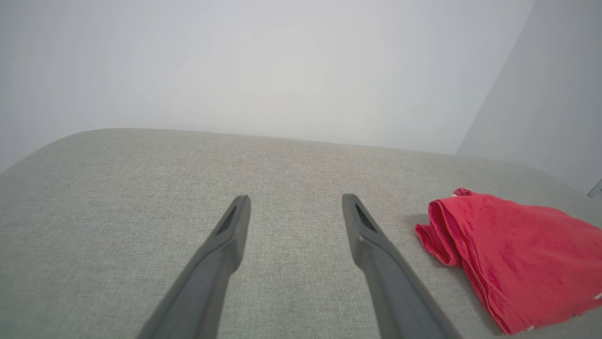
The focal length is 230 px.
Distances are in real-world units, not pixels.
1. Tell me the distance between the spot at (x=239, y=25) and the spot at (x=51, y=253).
48.7 centimetres
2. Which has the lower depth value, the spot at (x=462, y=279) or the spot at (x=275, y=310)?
the spot at (x=275, y=310)
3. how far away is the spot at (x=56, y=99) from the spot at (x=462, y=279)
84.3 centimetres
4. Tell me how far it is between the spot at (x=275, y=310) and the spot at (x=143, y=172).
24.9 centimetres
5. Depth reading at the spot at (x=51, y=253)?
19.0 centimetres
